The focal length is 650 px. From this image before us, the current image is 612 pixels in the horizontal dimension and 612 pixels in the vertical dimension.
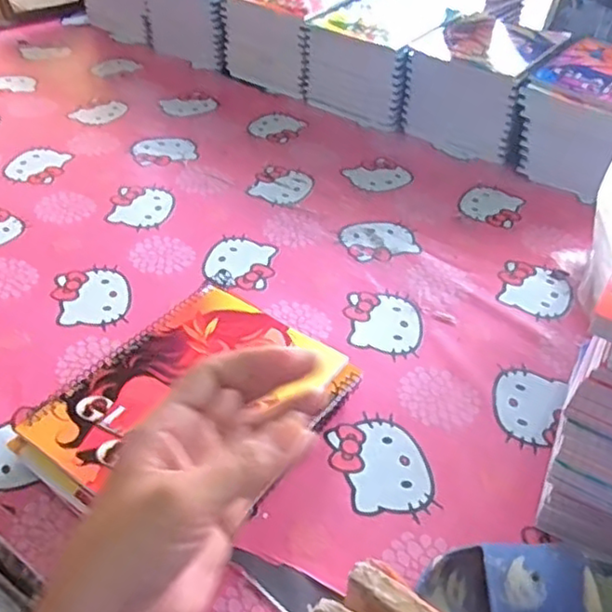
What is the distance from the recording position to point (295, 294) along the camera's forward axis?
2.103 feet

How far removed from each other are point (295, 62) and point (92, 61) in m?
0.356

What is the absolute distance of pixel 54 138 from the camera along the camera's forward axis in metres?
0.861

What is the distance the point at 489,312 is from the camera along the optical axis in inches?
24.61

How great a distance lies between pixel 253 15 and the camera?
0.966m

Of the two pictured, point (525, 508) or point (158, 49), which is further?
point (158, 49)

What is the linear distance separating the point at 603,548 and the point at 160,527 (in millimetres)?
318

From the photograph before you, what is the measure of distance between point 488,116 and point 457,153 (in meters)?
0.068

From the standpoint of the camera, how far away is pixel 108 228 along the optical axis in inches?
28.00

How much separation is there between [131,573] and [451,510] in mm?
280

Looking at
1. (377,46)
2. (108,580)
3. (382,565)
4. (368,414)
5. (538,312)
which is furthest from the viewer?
(377,46)

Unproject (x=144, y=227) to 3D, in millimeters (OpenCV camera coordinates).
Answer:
(-177, -87, 717)

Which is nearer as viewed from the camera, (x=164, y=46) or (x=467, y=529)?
(x=467, y=529)

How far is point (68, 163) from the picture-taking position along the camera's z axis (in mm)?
812

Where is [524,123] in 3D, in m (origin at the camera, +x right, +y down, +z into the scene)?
(0.269, -0.225, 0.787)

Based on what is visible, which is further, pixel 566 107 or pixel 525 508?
pixel 566 107

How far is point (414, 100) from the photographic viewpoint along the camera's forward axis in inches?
34.61

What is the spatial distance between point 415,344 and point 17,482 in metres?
0.341

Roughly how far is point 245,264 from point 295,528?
0.298 metres

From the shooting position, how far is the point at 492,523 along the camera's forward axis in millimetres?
457

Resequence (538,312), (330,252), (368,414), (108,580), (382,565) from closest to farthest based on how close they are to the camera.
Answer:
(108,580), (382,565), (368,414), (538,312), (330,252)

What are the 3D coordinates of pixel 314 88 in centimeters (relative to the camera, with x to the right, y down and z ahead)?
(1.3, -32.3, 95.7)

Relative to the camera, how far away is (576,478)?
15.93 inches
